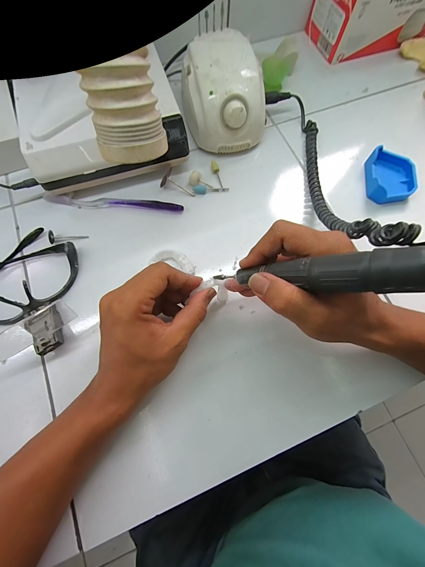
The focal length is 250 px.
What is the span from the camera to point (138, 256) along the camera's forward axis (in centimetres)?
31.7

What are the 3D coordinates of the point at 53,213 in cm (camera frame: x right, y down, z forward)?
(-21.6, -9.6, 33.4)

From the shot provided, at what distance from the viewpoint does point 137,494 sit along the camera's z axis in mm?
243

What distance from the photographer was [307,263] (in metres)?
0.181

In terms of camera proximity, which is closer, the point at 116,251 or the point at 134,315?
the point at 134,315

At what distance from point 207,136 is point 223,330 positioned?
0.265 metres

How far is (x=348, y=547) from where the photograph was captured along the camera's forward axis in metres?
0.235

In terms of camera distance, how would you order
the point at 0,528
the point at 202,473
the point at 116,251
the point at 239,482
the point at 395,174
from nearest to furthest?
1. the point at 0,528
2. the point at 202,473
3. the point at 116,251
4. the point at 395,174
5. the point at 239,482

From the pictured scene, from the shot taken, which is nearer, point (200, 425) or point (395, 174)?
point (200, 425)

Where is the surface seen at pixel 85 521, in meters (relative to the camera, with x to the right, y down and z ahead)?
(-0.121, 0.227, 0.234)

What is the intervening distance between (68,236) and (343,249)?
0.319m

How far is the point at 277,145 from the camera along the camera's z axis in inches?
14.86

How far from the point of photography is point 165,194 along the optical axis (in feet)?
1.133

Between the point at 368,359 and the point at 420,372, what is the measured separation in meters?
0.050

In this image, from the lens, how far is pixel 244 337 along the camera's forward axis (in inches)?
11.16

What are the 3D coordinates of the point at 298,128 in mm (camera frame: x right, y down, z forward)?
(136, -244, 387)

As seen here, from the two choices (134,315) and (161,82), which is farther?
(161,82)

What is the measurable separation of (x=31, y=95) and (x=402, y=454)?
4.872 feet

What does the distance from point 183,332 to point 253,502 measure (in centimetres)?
37.8

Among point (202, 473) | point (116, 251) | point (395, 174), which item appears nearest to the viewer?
point (202, 473)

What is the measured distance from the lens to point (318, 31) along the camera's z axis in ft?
1.426

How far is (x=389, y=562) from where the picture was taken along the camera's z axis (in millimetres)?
209

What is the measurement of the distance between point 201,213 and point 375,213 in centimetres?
24.2
